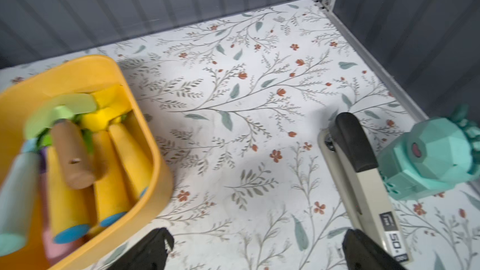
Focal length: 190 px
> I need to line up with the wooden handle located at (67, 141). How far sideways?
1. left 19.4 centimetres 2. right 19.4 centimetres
1
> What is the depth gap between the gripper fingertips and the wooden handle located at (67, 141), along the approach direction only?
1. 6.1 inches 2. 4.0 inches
2
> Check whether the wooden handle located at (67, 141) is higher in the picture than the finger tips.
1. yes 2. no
1
